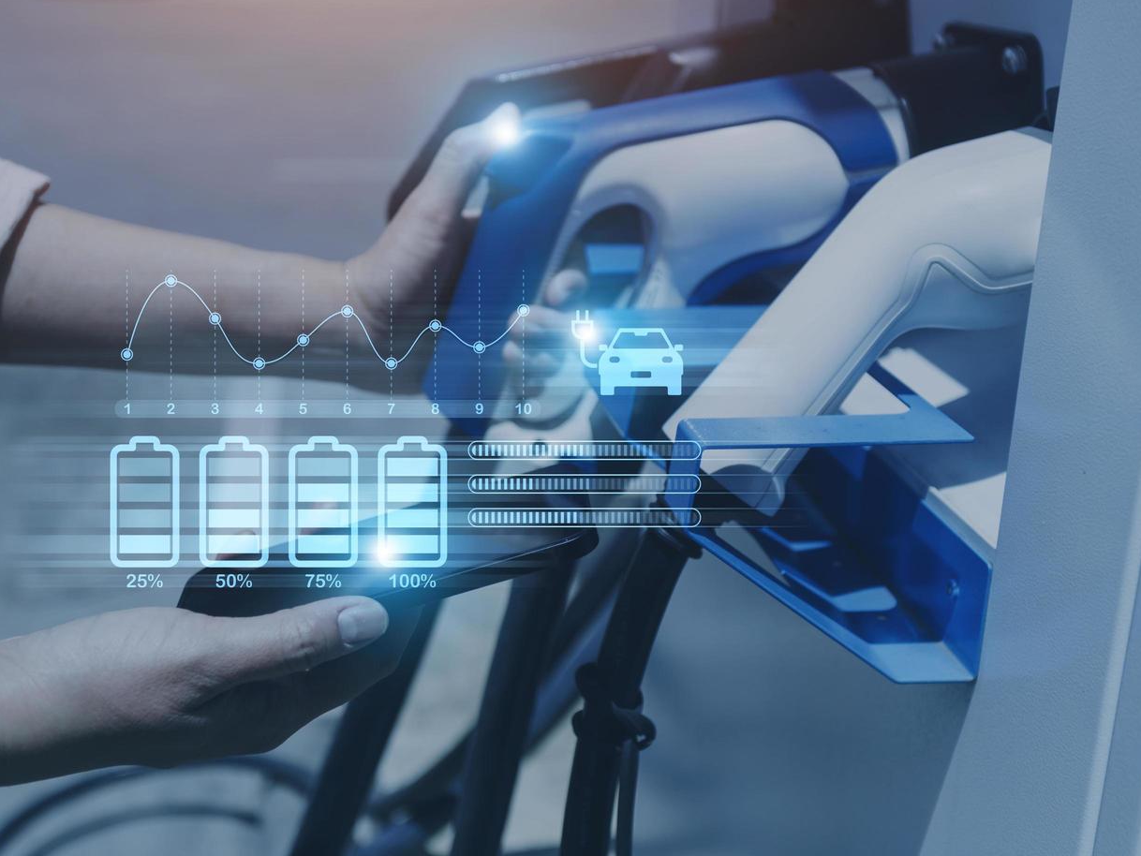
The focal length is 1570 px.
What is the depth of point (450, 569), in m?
0.658
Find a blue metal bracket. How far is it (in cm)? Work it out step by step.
Location: (856, 538)
Opposite edges: (694, 419), (977, 658)
Size in the image = sqrt((977 - 694)^2 + (658 - 419)^2) = 370 px
Actual size ≈ 15.4 cm
Distance = focal length * actual size / size in the image = 1570 * 15.4 / 370 = 65.3 cm
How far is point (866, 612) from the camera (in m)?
0.657
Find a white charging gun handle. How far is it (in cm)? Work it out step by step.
Location: (888, 288)
Opposite edges: (706, 459), (1047, 148)
Size in the image = sqrt((1047 - 706)^2 + (459 - 148)^2) = 462 px
Actual size ≈ 18.8 cm
Distance = focal length * actual size / size in the image = 1570 * 18.8 / 462 = 63.9 cm
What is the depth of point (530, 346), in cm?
72.1
